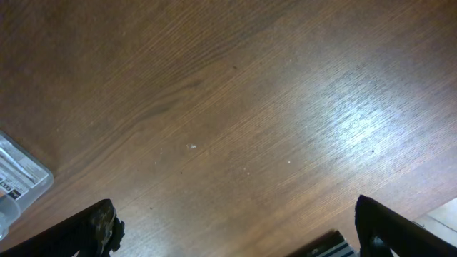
> 200 millimeters forward along the gripper axis — would that still leave it short of the container at (26, 177)?
Options: No | Yes
No
> Right or left: which way to slide the gripper toward the container at (26, 177)?
Options: left | right
left
